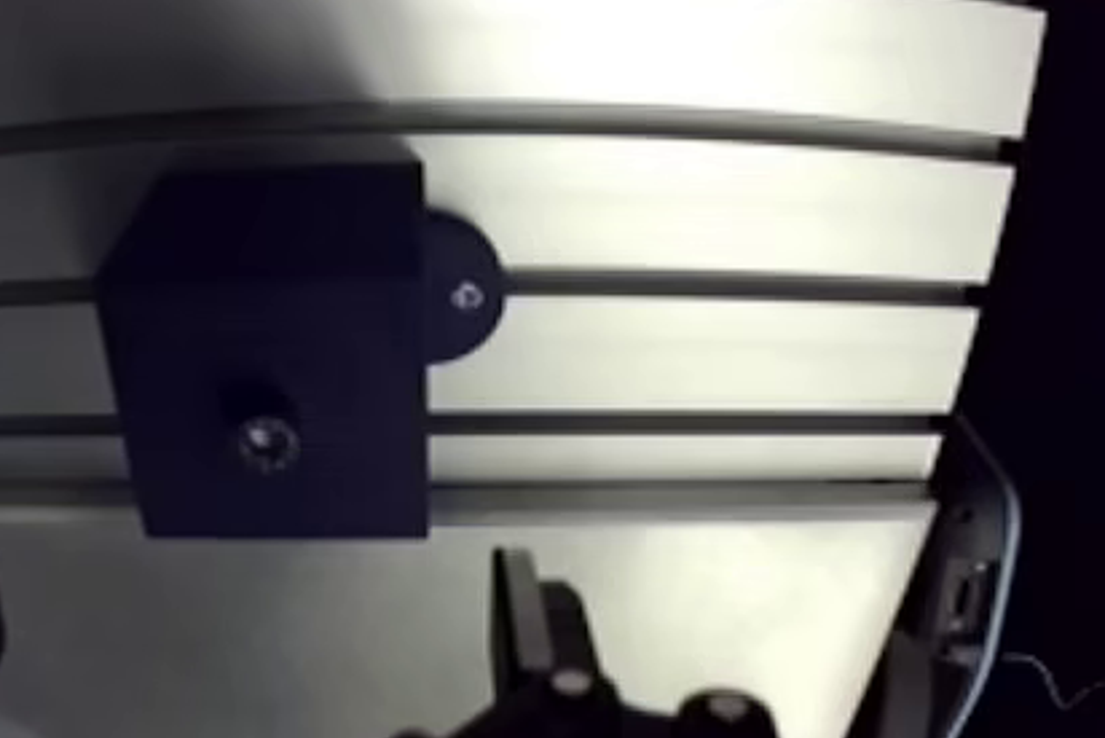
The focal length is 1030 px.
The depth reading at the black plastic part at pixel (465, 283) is 284 millimetres.
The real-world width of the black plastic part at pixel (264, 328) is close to 72 millimetres.
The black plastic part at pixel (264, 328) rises 72 millimetres from the table.
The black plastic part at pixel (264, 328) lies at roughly 227 millimetres from the camera.
